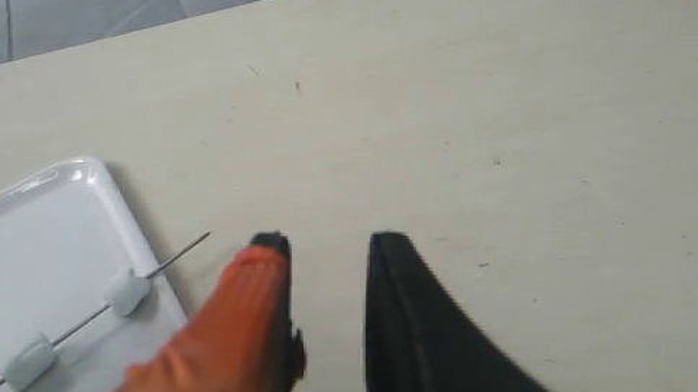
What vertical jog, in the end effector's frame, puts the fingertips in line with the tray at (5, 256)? 7.2 inches down
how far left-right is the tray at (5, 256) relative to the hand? 8.0 inches left
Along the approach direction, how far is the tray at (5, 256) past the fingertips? 11.4 inches
